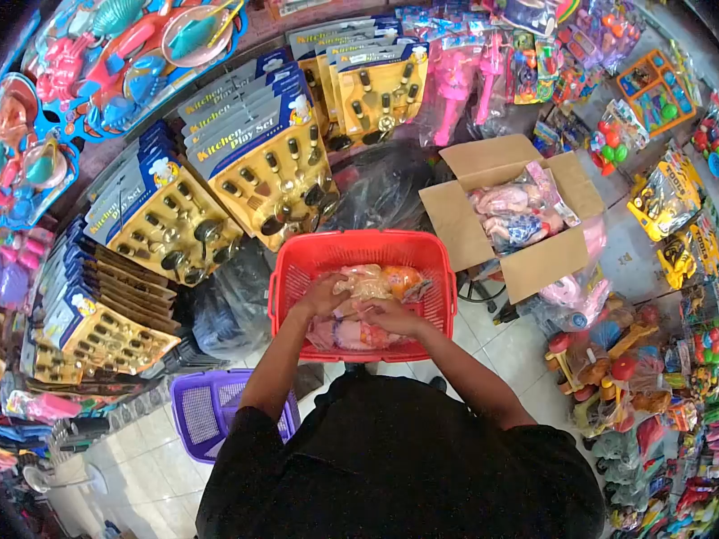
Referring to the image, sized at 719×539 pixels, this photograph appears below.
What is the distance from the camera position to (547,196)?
0.744 m

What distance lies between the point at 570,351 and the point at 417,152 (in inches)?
50.09

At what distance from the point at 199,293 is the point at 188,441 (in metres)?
0.624

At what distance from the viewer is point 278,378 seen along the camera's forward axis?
424 mm

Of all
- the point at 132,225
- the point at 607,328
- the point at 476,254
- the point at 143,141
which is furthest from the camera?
the point at 607,328

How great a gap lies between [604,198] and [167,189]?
1.750 metres

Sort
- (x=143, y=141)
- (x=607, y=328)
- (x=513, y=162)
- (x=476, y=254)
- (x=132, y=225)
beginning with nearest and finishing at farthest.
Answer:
(x=143, y=141), (x=132, y=225), (x=476, y=254), (x=513, y=162), (x=607, y=328)

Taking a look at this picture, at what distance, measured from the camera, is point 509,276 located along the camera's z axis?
0.681m

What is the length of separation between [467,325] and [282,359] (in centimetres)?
120.9

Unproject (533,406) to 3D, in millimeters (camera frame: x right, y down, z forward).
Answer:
(1096, 863, 1329)

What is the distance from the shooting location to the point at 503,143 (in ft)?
2.558

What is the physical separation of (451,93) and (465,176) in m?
0.265

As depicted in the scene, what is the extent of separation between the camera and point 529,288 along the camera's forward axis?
2.281 ft

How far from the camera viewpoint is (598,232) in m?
0.924

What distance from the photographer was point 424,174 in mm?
1150

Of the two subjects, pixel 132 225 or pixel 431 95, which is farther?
pixel 431 95

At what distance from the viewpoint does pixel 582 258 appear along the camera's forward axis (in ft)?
2.331

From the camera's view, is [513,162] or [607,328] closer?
[513,162]

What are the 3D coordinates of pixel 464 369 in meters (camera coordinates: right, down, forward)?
(0.182, 0.175, 0.436)

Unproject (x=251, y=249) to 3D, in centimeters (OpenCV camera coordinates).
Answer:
(-46.2, -8.7, 112.2)

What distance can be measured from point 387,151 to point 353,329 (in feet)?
2.647

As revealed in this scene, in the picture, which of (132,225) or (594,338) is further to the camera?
(594,338)

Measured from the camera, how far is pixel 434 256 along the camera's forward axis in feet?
2.062
